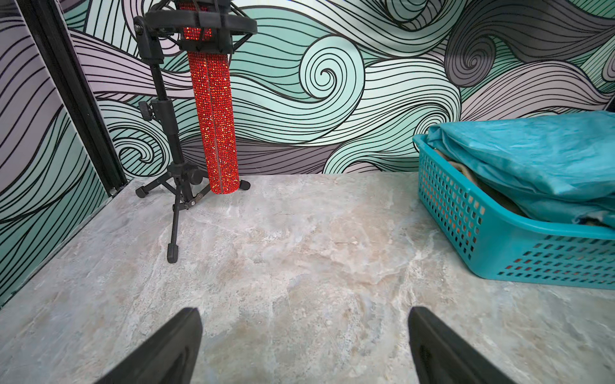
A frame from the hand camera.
Operator: Is the fingertip distance to the red glitter microphone at [214, 126] shorter than 0.3m? (yes/no)
Robot: yes
Operator: How far past the fingertips, in the pointing direction, is the turquoise basket at [466, 219]?
Robot: 0.167m
Operator: side-to-side offset of the turquoise basket at [466, 219] from fingertips
Robot: right 0.205m
